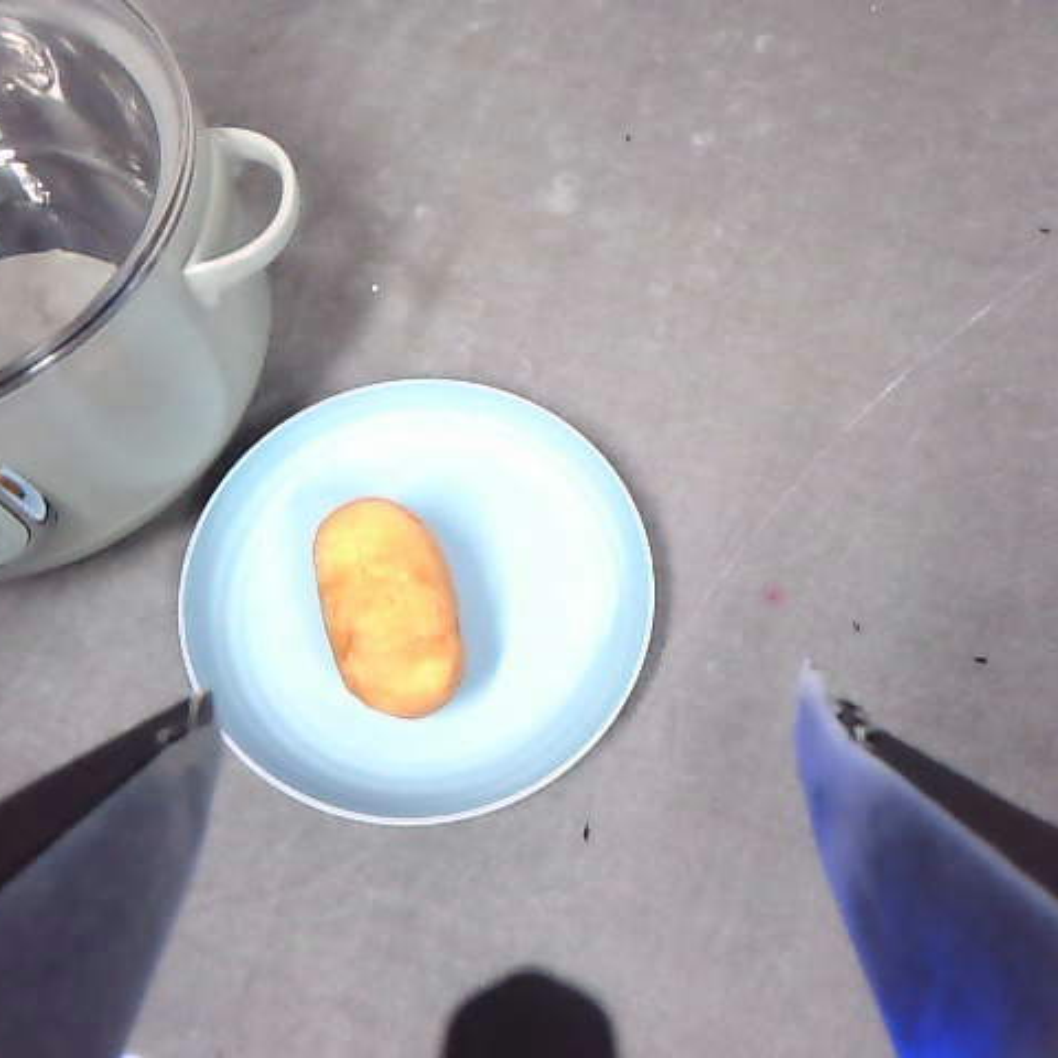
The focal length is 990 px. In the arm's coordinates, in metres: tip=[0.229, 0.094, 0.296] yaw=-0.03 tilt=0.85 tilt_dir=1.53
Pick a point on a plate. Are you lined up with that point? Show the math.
Plate: pixel (538, 505)
Where the gripper would land if it went straight down: (493, 932)
Gap right in the picture ≈ 0.017 m
Gap up in the picture ≈ 0.180 m
Picture right, in the arm's axes = (cos(yaw), sin(yaw)) = (cos(-0.03), sin(-0.03)) = (1.000, -0.030)
Picture up, in the arm's axes = (-sin(yaw), cos(yaw)) = (0.030, 1.000)
Move = gap right × picture right + gap up × picture up = 0.017 × (1.000, -0.030) + 0.180 × (0.030, 1.000) = (0.022, 0.179) m
Target = tip + move = (0.229, 0.094) + (0.022, 0.179) = (0.251, 0.273) m
Length of the move = √(0.022² + 0.179²) = 0.180 m
Lined up (within 0.02 m)? 0.180 ≥ 0.02, so no
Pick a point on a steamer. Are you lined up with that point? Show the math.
Steamer: pixel (168, 419)
Where the gripper would land if it went straight down: (493, 932)
Gap right in the picture ≈ -0.133 m
Gap up in the picture ≈ 0.180 m
Picture right, in the arm's axes = (cos(yaw), sin(yaw)) = (cos(-0.03), sin(-0.03)) = (1.000, -0.030)
Picture up, in the arm's axes = (-sin(yaw), cos(yaw)) = (0.030, 1.000)
Move = gap right × picture right + gap up × picture up = -0.133 × (1.000, -0.030) + 0.180 × (0.030, 1.000) = (-0.128, 0.184) m
Target = tip + move = (0.229, 0.094) + (-0.128, 0.184) = (0.101, 0.278) m
Length of the move = √((-0.128)² + 0.184²) = 0.224 m
Lined up (within 0.02 m)? 0.224 ≥ 0.02, so no
